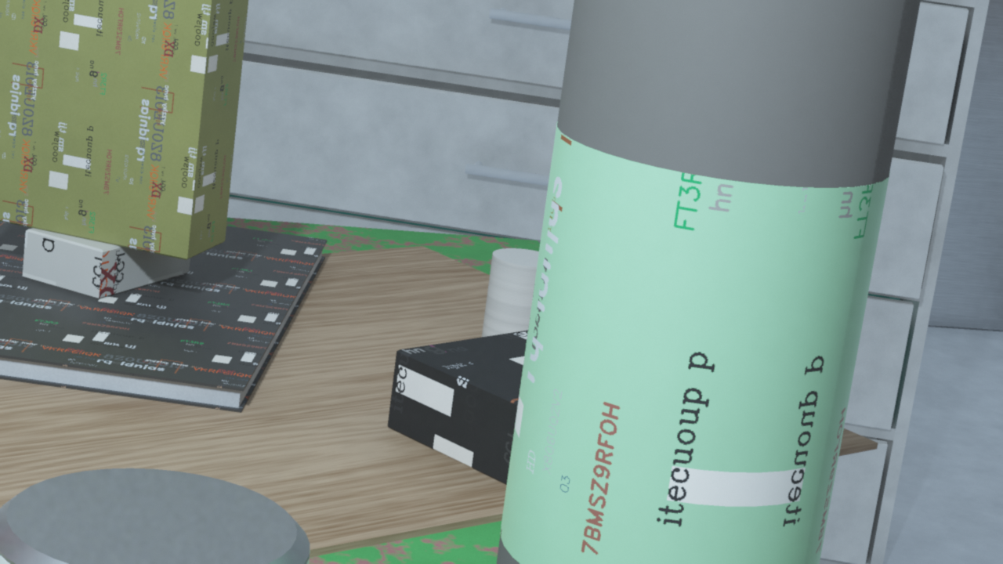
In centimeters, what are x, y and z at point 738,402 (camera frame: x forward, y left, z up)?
(52.9, -5.9, -3.0)

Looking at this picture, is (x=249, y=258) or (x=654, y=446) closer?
(x=654, y=446)

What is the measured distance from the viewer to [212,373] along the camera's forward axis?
0.774 m

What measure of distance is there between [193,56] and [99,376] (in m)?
0.136

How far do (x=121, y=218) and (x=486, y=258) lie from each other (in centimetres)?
24.3

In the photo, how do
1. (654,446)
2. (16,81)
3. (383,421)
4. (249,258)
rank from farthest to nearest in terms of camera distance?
(249,258)
(16,81)
(383,421)
(654,446)

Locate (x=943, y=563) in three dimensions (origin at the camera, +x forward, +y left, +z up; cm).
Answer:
(246.1, -51.4, -32.8)

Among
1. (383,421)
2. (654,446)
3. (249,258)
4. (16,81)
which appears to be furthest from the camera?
(249,258)

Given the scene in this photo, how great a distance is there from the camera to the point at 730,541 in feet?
1.769

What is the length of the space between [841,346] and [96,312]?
14.88 inches

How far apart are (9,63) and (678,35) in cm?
41.3

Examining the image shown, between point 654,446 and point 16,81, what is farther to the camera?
point 16,81

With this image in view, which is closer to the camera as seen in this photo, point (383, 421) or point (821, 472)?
point (821, 472)

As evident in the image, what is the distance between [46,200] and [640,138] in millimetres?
399

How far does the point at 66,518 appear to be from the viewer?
22.04 inches

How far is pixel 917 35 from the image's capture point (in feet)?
7.323

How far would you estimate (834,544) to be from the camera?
7.805 feet

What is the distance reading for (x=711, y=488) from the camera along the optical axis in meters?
0.534

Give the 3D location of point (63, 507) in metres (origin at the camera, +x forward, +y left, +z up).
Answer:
(0.567, 0.117, -0.060)

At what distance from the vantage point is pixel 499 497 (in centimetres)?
71.6

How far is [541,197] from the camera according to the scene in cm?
228.3

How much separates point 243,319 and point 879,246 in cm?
149.6

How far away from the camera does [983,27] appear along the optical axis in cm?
223.3
